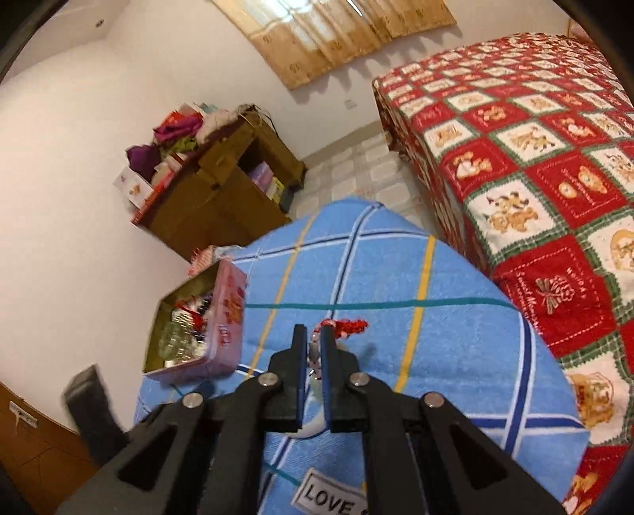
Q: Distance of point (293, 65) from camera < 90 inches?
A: Yes
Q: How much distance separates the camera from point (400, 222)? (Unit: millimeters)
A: Around 232 millimeters
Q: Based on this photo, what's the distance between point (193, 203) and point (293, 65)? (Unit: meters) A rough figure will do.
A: Around 1.30 meters
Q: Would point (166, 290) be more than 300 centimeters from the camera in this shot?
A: No
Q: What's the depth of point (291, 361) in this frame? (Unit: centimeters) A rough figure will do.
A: Around 9 centimeters
